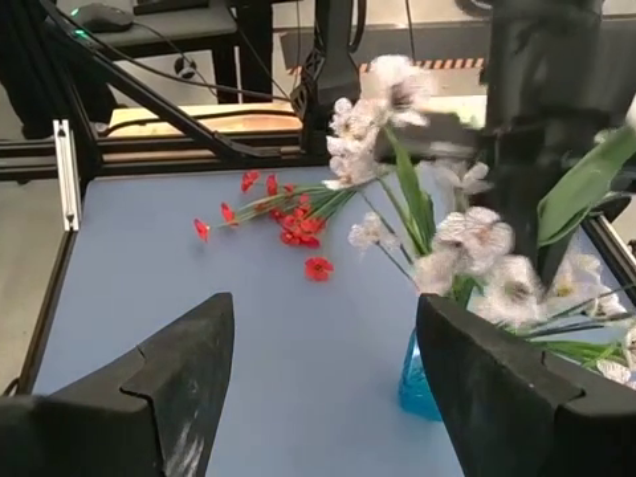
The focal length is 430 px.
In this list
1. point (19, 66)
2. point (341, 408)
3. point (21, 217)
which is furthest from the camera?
point (21, 217)

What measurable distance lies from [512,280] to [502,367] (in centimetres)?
18.2

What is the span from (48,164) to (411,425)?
62.9 cm

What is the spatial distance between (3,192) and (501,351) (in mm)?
2044

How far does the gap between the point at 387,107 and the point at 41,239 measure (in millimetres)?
1657

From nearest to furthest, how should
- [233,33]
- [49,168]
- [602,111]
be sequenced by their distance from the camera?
[602,111]
[49,168]
[233,33]

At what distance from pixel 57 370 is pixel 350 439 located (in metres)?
0.329

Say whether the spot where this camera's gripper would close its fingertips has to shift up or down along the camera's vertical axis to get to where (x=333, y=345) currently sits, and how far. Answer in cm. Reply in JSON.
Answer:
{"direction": "down", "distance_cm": 10.5}

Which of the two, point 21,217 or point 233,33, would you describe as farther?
point 21,217

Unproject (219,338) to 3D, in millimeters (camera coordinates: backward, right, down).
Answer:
(-85, -20, 20)

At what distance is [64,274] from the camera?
1.726 ft

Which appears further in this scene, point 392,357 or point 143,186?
point 143,186

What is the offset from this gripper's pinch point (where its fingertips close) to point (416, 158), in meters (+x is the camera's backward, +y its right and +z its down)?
(-0.142, 0.054, -0.065)

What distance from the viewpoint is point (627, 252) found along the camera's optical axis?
600 millimetres

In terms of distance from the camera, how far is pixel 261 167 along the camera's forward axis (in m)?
0.674

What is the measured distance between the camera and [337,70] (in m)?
0.584

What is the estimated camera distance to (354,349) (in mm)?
498

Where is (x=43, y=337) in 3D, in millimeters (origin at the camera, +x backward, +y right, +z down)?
(-471, -320, 115)

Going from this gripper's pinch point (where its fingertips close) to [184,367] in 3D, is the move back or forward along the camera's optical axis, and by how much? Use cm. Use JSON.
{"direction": "back", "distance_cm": 4.3}

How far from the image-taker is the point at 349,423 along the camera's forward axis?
0.446 m

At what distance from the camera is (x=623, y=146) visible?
0.669 feet

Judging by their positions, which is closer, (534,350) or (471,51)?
(534,350)

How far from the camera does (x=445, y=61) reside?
258.4cm

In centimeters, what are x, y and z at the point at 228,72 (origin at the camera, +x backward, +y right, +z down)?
(-93.2, -19.9, -36.8)

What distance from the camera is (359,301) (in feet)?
1.770

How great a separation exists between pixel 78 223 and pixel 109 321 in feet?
0.561

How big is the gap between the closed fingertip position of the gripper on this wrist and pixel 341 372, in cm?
39.3
